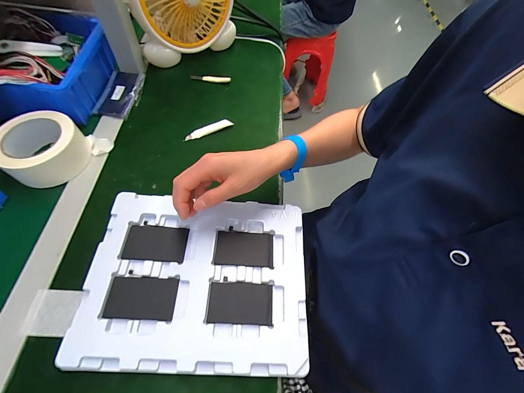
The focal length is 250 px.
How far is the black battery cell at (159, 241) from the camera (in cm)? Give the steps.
Edges: (124, 241), (186, 245)
True span parallel to the image plane ≈ 8.6 cm
Span in the image = √((186 − 124)² + (245 − 241)²) = 62 px
Depth = focal length × true span / span in the image = 250 × 8.6 / 62 = 34.7 cm
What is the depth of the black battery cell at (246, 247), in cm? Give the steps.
Edges: (214, 247), (272, 251)
True span parallel to the image plane ≈ 8.2 cm
Span in the image = √((272 − 214)² + (251 − 247)²) = 58 px
Depth = focal length × true span / span in the image = 250 × 8.2 / 58 = 35.3 cm
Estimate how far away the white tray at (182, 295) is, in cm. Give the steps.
Edges: (54, 360), (308, 360)
True span parallel to the image plane ≈ 33.5 cm
Span in the image = 308 − 54 = 254 px
Depth = focal length × true span / span in the image = 250 × 33.5 / 254 = 33.0 cm
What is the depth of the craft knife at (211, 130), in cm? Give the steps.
Edges: (184, 139), (231, 121)
True span parallel to the image plane ≈ 9.5 cm
Span in the image = √((231 − 184)² + (139 − 121)²) = 50 px
Depth = focal length × true span / span in the image = 250 × 9.5 / 50 = 47.5 cm
